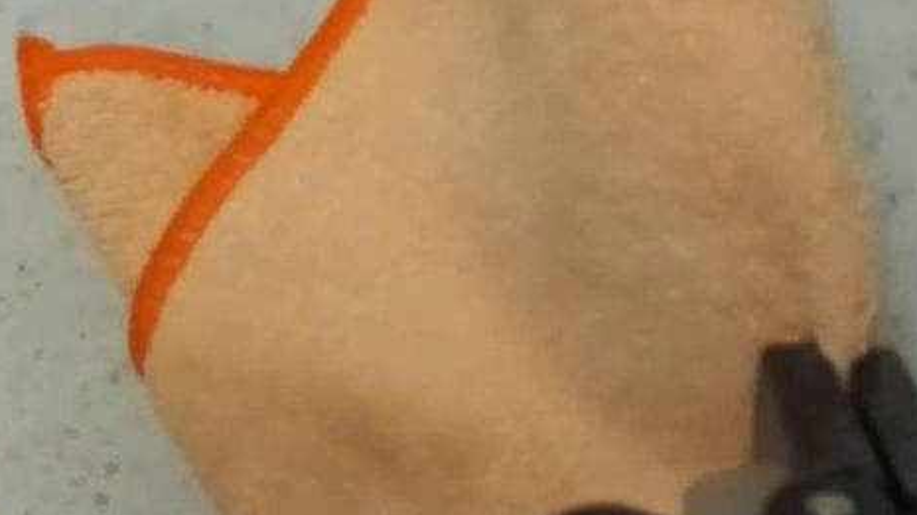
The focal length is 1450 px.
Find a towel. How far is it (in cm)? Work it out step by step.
Location: (464, 235)
Edges: (97, 247), (837, 79)
Size in pixels = √((837 - 97)² + (247 - 79)²) = 759 px
Physical size ≈ 11.3 cm
Distance from the camera = focal length · physical size / size in pixels = 1450 · 11.3 / 759 = 21.6 cm
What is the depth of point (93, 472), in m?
0.239
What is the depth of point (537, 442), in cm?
20.2
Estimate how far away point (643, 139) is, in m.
0.192
